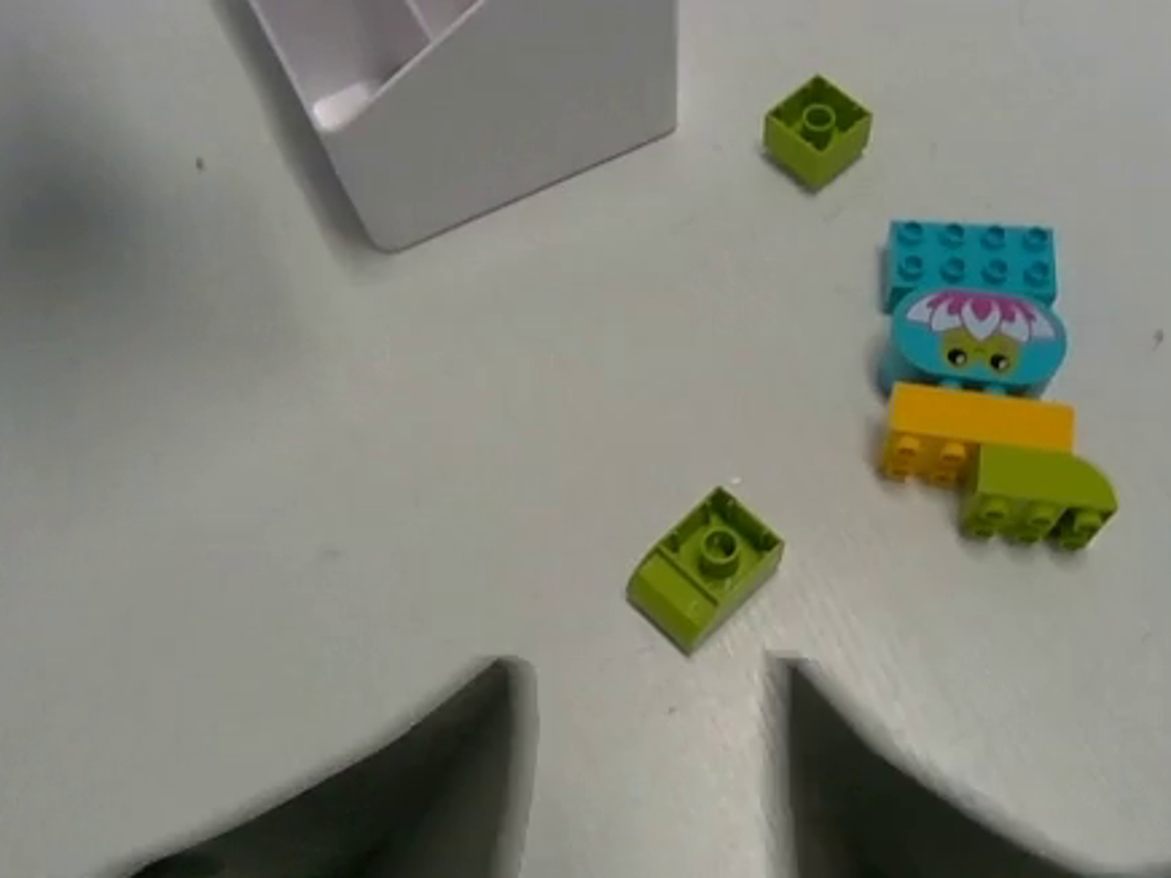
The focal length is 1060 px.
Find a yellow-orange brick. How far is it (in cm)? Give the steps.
Location: (938, 428)
Opposite edges: (887, 428), (1055, 450)
Span in pixels = √((1055 - 887)² + (450 - 428)²) = 169 px
Actual span ≈ 5.8 cm
Depth = focal length · actual span / span in pixels = 1060 · 5.8 / 169 = 36.4 cm
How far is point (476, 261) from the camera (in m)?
0.43
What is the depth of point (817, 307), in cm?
42.3
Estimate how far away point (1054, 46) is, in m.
0.47
